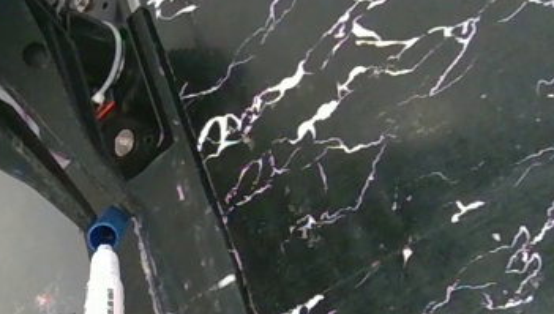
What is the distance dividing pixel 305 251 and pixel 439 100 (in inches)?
4.13

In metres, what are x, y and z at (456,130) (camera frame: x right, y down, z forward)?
(0.084, -0.011, 0.358)

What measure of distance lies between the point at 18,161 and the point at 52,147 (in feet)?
0.062

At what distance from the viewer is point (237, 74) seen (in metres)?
0.457

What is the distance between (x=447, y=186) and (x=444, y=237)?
0.081 feet

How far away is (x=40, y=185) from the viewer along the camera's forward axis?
0.232 m

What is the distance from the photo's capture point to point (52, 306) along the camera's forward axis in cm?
52.4

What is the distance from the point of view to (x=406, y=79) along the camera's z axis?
0.382 m

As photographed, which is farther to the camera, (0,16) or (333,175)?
(333,175)

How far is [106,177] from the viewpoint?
0.790 ft

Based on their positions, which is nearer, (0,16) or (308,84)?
(0,16)

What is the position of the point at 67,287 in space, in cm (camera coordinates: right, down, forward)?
(-16.6, 10.3, 51.8)

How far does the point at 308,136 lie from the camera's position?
16.18 inches

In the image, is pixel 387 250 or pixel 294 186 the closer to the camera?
pixel 387 250

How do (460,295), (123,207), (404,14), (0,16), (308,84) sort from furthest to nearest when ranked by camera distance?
(308,84) → (404,14) → (460,295) → (123,207) → (0,16)

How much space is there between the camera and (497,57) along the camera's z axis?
0.356 meters

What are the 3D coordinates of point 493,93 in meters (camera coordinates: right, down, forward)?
(0.098, -0.028, 0.352)

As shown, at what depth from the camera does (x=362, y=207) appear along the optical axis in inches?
14.87

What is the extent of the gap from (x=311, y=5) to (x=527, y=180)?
0.555 ft

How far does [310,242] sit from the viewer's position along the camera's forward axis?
0.392m

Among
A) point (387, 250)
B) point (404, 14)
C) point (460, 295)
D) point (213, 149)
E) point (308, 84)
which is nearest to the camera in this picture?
point (460, 295)

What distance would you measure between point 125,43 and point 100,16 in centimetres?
5.8

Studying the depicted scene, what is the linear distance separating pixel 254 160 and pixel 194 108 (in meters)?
0.070
